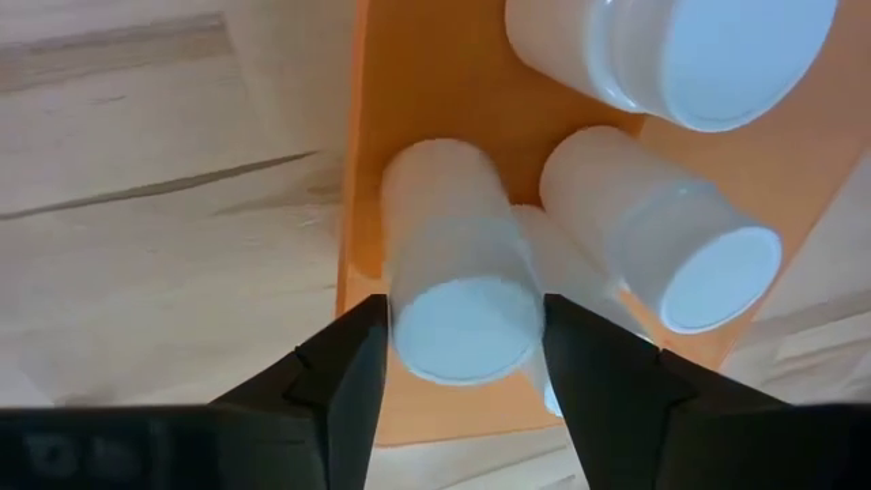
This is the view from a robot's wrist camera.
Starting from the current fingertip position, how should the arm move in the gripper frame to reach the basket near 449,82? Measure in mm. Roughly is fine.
left by 5; up by 54; forward by 55
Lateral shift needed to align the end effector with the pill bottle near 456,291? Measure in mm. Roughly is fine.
left by 5
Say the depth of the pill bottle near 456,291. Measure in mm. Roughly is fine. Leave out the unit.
93
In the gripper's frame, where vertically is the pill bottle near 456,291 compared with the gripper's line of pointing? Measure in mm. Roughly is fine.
up by 13
